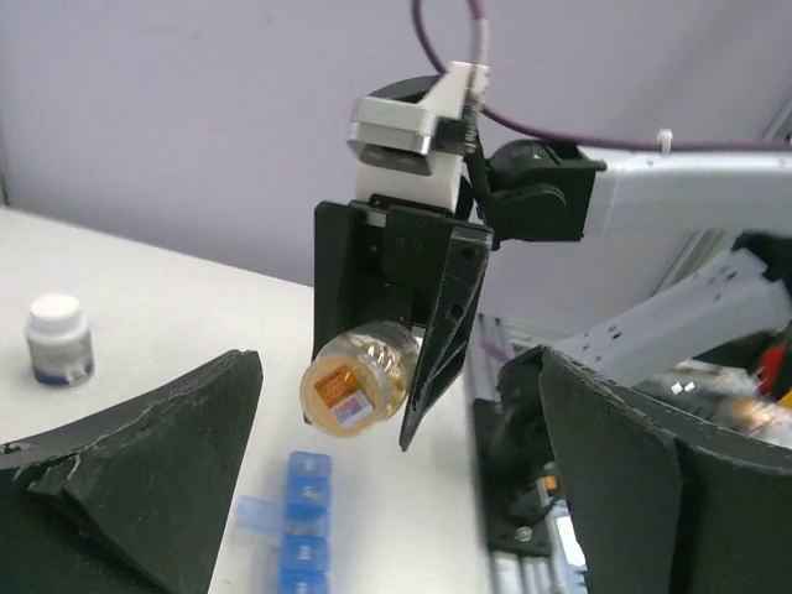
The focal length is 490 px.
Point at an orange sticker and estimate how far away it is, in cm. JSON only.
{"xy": [339, 384], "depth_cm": 21.7}
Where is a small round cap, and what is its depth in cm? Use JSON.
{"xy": [56, 314], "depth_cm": 43.3}
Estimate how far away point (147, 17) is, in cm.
58.7
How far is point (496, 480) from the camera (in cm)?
51.7
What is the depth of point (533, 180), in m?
0.327
